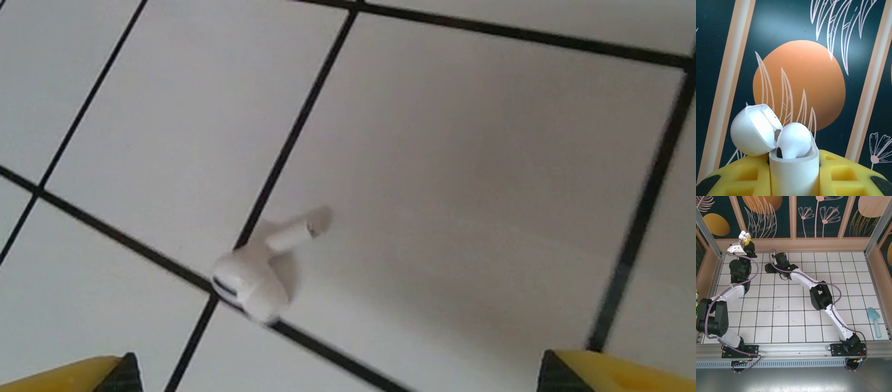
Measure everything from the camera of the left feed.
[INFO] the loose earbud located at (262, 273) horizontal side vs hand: left
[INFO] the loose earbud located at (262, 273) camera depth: 17 centimetres
